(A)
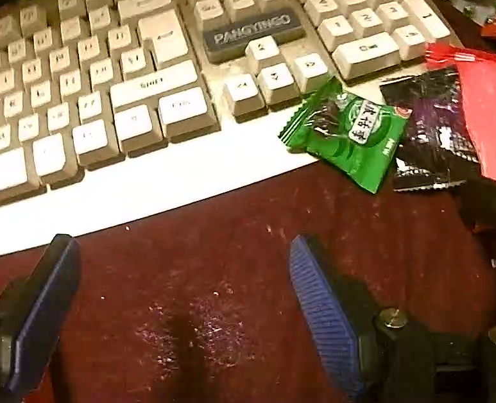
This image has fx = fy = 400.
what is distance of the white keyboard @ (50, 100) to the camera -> 7.5 inches.
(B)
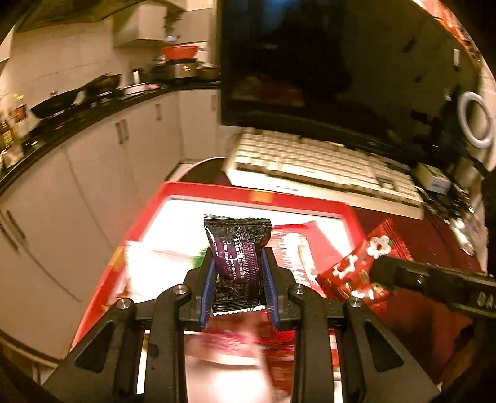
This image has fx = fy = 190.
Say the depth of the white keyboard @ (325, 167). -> 12.4 inches.
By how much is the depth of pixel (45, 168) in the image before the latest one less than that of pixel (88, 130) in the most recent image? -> 17.0 inches.
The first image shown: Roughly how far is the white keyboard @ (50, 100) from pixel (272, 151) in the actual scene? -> 4.8 inches.
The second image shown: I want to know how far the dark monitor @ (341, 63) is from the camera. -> 10.0 inches.
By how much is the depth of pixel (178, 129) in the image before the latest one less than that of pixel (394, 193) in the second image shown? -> 3.9 inches.
